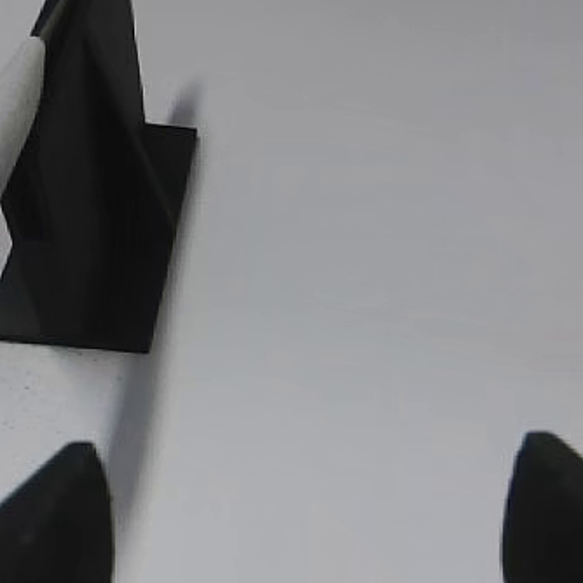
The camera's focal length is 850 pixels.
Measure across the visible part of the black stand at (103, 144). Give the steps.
True size ≈ 17.2 cm
Edge pixels: (66, 344), (130, 4)
Size in pixels = sqrt((130 - 66)^2 + (344 - 4)^2) = 346 px
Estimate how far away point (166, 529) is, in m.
0.349
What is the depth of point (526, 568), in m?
0.114
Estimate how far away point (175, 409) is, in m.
0.382
